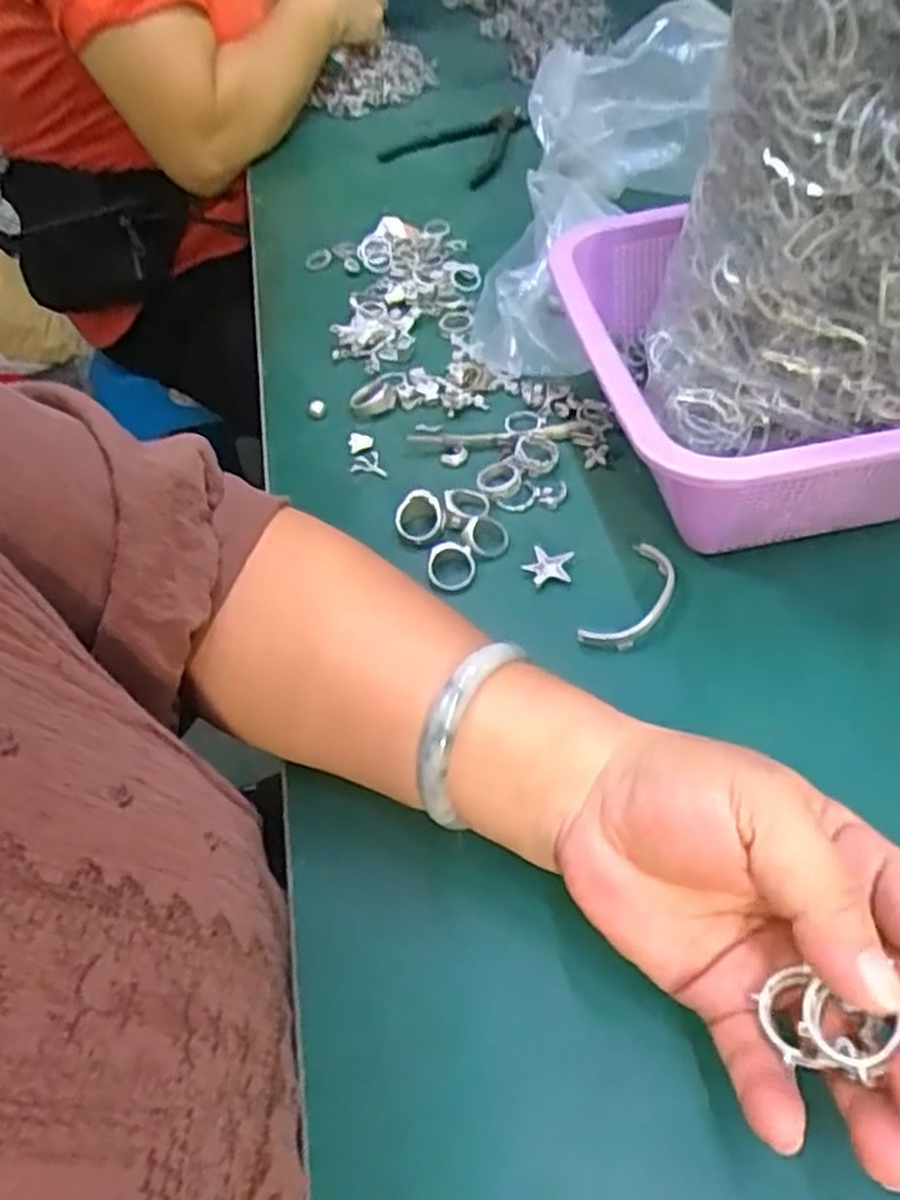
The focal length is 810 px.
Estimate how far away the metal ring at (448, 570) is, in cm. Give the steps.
Opposite edges: (451, 540), (451, 594)
True size ≈ 2.6 cm
Size in pixels = 594 - 540 = 54 px
Distance from the camera = focal length × true size / size in pixels = 810 × 2.6 / 54 = 39.0 cm
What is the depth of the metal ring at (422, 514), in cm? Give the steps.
Opposite edges: (419, 489), (419, 547)
True size ≈ 3.0 cm
Size in pixels = 547 - 489 = 58 px
Distance from the camera = focal length × true size / size in pixels = 810 × 3.0 / 58 = 41.9 cm
